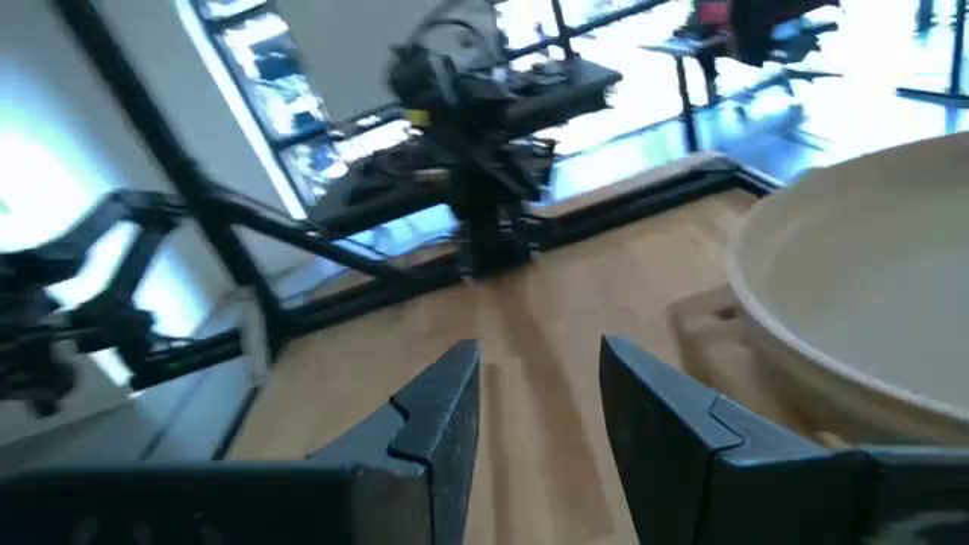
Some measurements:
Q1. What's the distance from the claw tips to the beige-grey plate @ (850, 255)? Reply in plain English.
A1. Approximately 213 mm.

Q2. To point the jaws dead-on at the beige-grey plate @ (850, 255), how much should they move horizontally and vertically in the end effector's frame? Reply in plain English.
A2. It's 165 mm to the right and 20 mm down.

